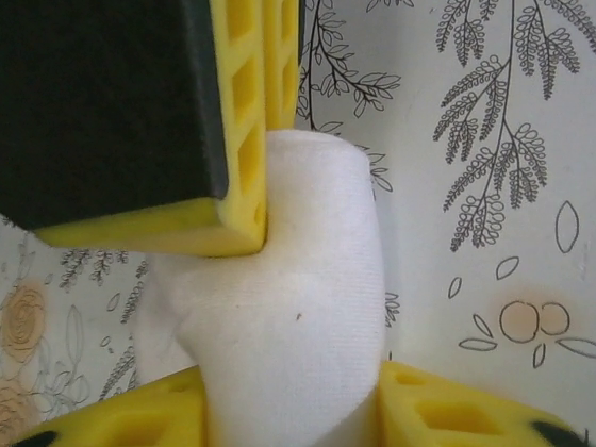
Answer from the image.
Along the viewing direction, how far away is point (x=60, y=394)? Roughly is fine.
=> Looks like 139 mm.
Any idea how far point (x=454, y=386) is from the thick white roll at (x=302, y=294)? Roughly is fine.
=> Just about 33 mm.
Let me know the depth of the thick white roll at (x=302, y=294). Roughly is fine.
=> It's roughly 80 mm from the lens.
